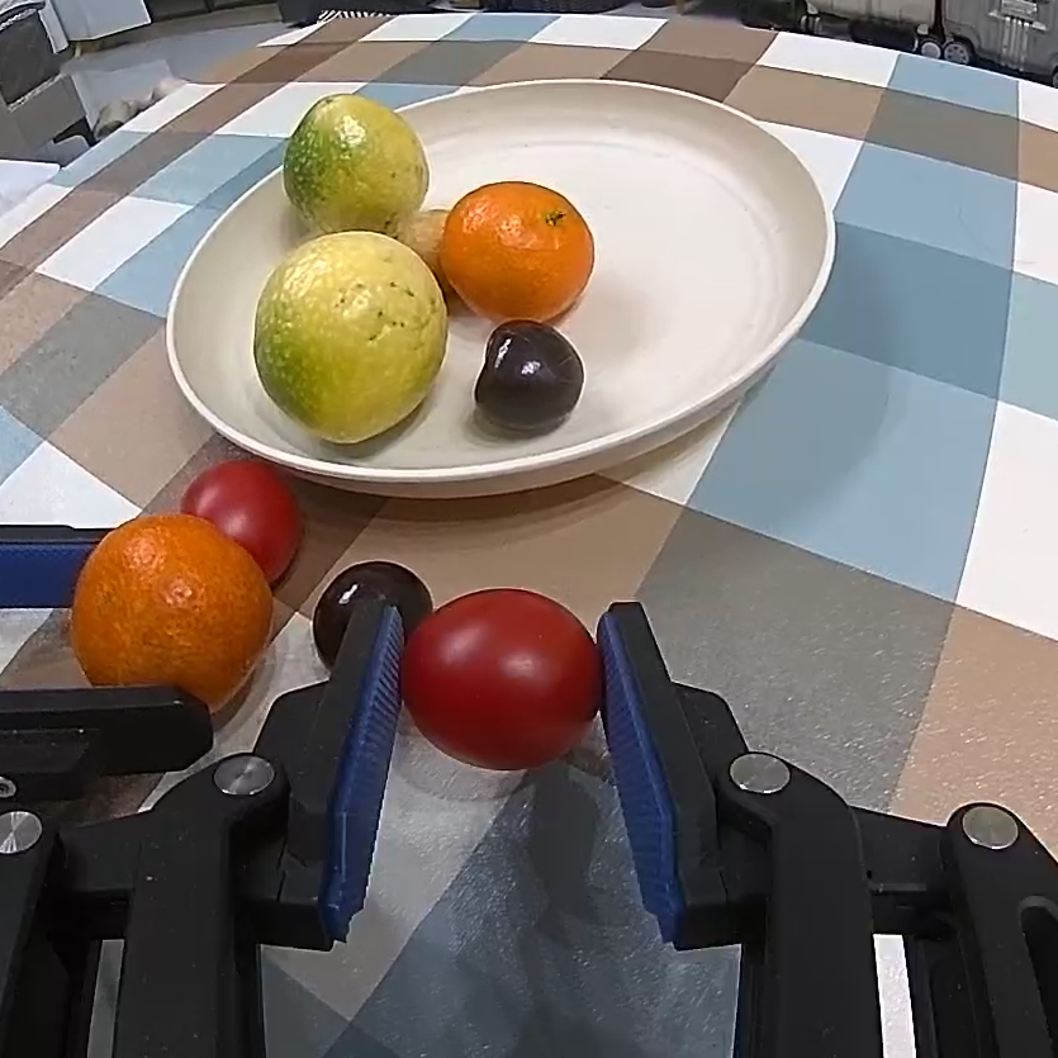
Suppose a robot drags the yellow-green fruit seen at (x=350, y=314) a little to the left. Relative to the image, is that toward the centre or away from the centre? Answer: Away from the centre.
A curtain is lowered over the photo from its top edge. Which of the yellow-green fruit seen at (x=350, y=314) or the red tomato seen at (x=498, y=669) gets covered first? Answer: The yellow-green fruit.
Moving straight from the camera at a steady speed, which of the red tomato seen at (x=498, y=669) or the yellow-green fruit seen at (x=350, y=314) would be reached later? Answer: The yellow-green fruit.
